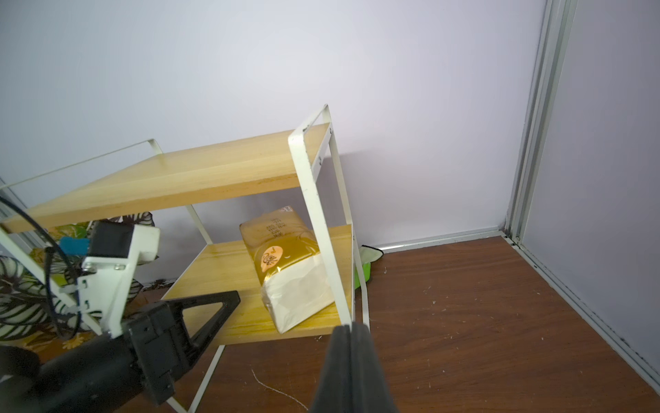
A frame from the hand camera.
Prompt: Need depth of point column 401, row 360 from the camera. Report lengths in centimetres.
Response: 38.0 centimetres, roughly.

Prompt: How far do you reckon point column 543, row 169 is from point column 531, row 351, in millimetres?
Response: Just about 351 millimetres.

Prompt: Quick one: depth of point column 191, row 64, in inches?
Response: Close to 17.4 inches.

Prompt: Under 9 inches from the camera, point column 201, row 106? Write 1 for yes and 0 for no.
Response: 0

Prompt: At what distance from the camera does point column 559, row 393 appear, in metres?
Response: Point column 559, row 393 sits about 0.309 metres away.

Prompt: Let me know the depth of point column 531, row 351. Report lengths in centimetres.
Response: Roughly 35.7 centimetres from the viewpoint.

